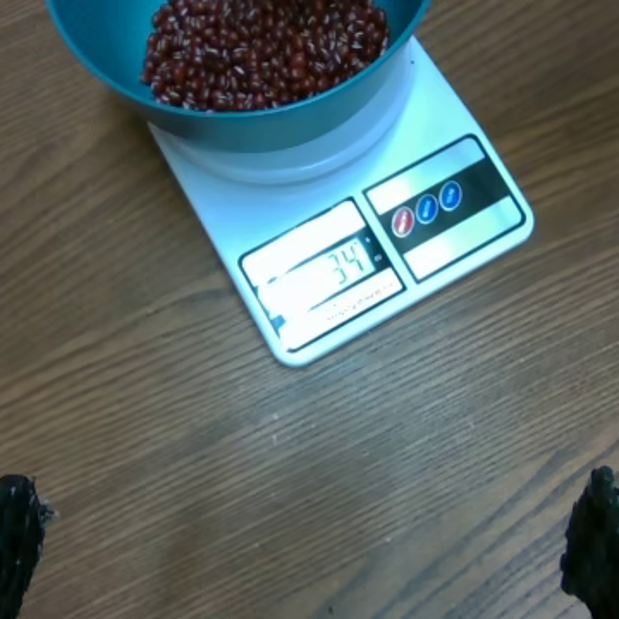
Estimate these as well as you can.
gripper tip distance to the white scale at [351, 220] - 20.6 cm.
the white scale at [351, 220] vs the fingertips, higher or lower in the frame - Higher.
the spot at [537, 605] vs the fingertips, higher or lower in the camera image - Lower.
